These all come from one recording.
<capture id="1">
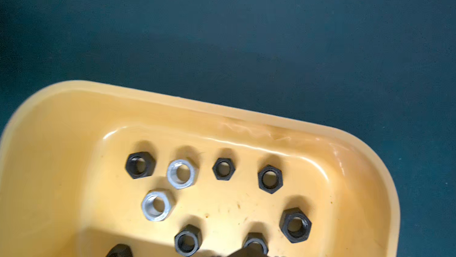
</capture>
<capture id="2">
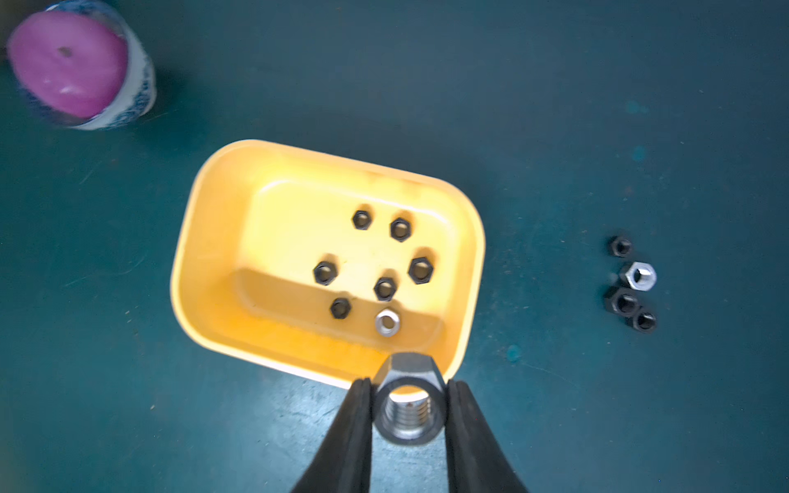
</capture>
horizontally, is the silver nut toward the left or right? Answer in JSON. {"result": "right"}
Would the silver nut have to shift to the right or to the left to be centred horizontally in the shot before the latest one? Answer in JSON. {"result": "right"}
